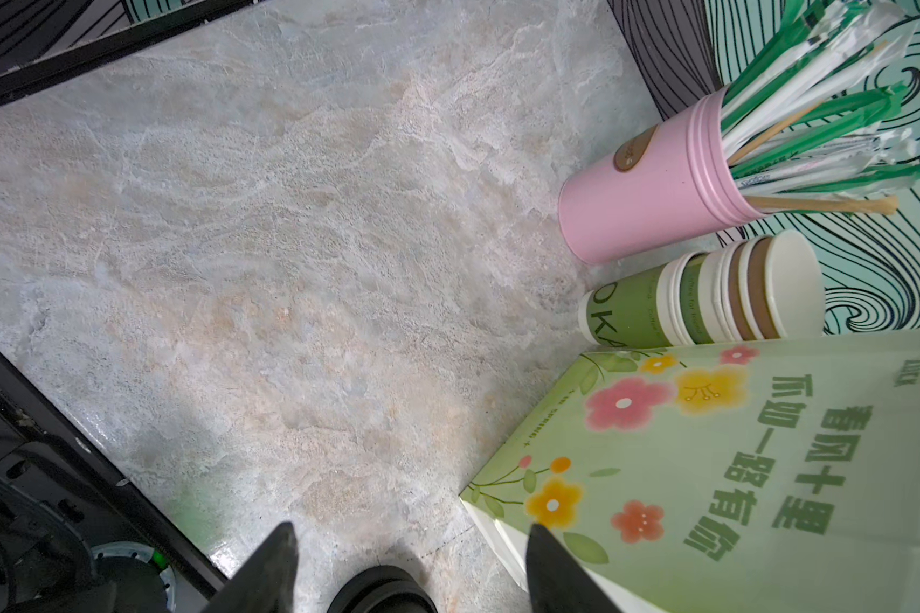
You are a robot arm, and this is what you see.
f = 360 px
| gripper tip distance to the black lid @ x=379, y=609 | 224 millimetres |
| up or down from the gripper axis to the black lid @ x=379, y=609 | down |
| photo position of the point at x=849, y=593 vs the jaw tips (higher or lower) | lower |
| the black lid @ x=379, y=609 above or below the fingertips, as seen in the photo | below |
